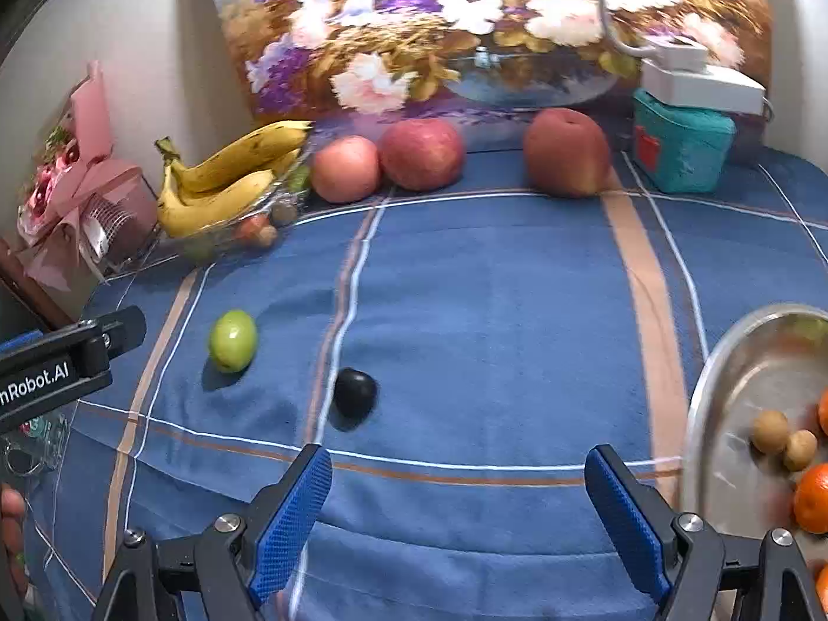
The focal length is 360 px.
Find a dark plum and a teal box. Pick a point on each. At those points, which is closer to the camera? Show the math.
Dark plum: pixel (354, 391), depth ≈ 19.7 cm
Teal box: pixel (681, 143), depth ≈ 21.9 cm
Comparison: 19.7 < 21.9
Answer: dark plum
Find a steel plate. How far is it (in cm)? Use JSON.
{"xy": [752, 360], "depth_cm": 16.4}
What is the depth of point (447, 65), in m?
0.27
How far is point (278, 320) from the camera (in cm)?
25.8
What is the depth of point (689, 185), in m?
0.25
